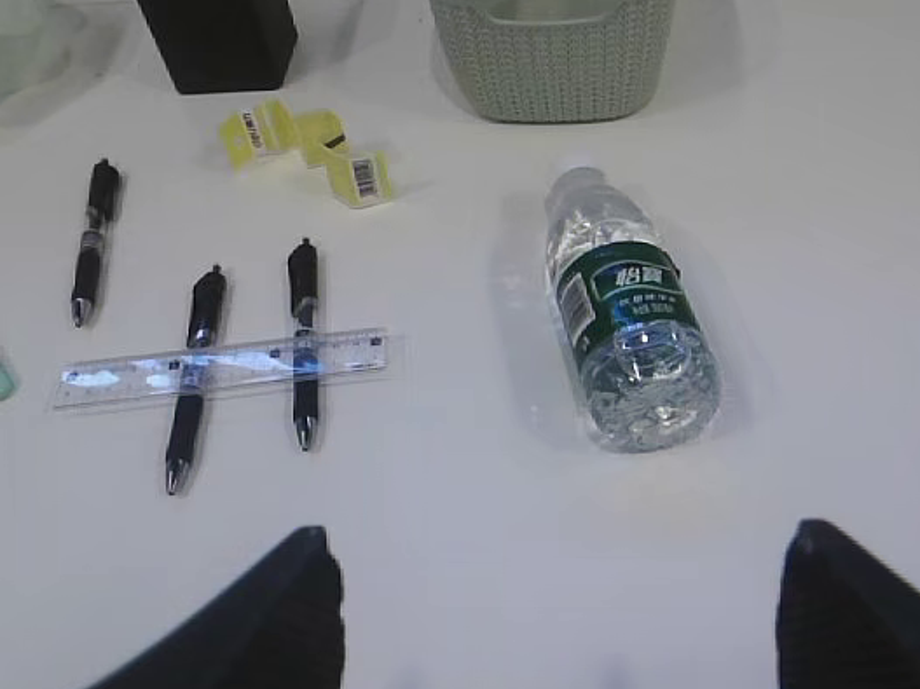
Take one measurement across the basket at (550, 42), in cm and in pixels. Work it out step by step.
Real size ≈ 13.5 cm
Edge pixels: (444, 53), (664, 53)
Size in the image = 664 - 444 = 220 px
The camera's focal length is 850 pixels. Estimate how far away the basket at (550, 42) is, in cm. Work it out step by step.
Distance from the camera = focal length * real size / size in the image = 850 * 13.5 / 220 = 52.2 cm
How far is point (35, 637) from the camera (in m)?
0.353
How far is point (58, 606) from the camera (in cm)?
36.1
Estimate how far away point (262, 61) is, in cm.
58.4
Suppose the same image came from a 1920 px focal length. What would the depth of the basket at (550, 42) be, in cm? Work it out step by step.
Distance from the camera = focal length * real size / size in the image = 1920 * 13.5 / 220 = 117.8 cm
